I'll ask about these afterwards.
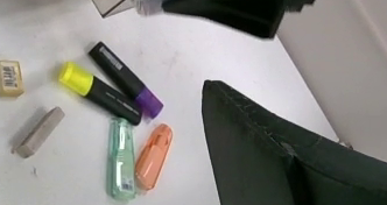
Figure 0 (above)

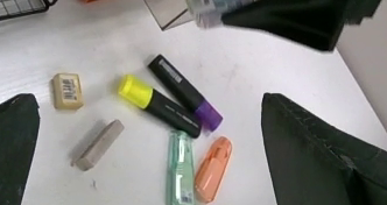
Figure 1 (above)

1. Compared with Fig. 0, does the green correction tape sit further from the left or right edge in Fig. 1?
left
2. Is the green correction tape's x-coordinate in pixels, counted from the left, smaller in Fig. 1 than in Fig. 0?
no
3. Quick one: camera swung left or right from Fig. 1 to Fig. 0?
right
